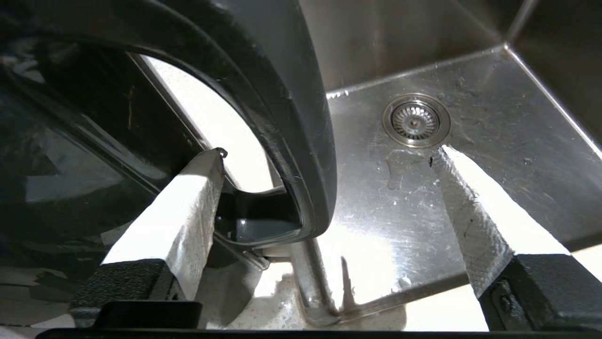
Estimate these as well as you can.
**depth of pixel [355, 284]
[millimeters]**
About 427 millimeters.

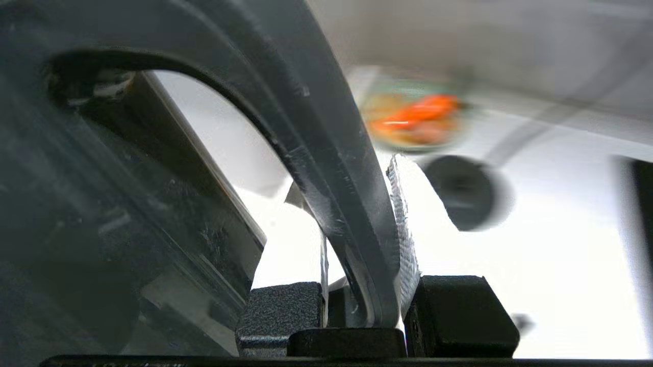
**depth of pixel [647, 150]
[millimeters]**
About 473 millimeters.

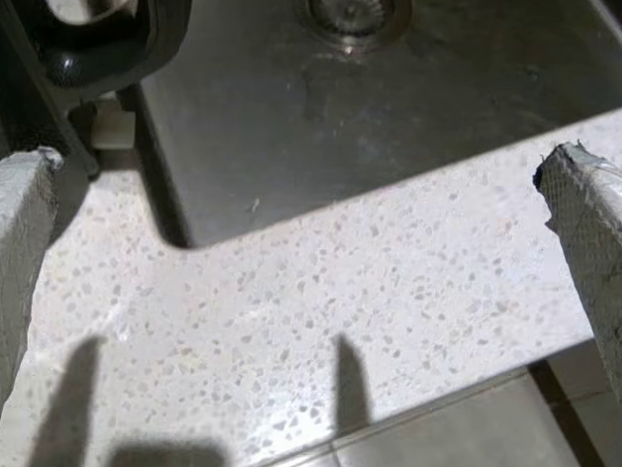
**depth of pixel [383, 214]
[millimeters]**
About 309 millimeters.

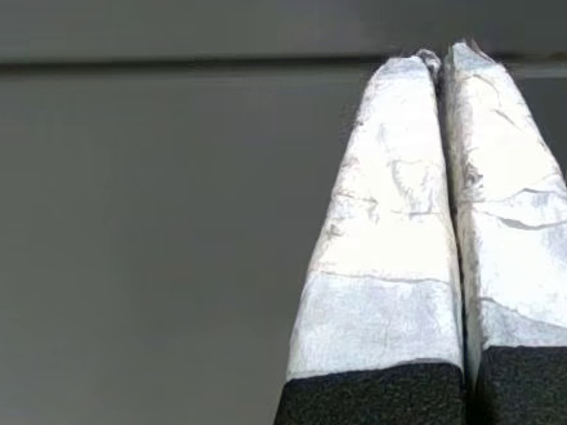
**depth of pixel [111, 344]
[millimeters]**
About 588 millimeters.

